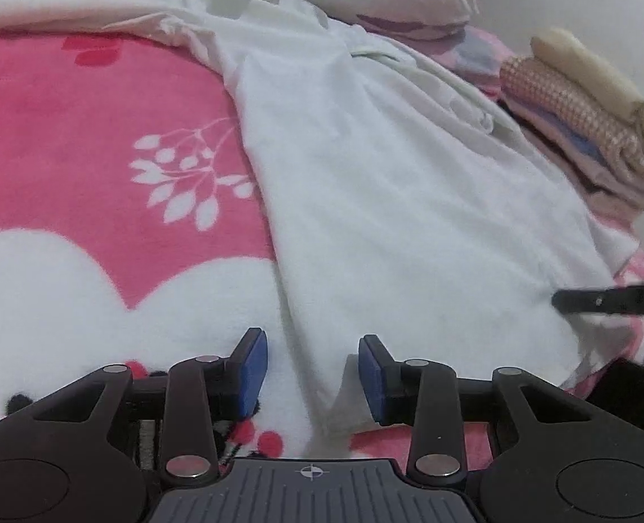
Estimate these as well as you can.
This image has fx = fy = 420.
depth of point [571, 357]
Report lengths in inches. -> 9.2 inches
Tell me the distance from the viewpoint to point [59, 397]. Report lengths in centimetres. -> 7.6 centimetres
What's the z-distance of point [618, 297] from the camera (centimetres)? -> 22.9 centimetres
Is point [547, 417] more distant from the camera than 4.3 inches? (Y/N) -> N
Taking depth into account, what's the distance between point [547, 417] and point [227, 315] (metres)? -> 0.115 metres
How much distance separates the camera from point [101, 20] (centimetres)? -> 26.2 centimetres
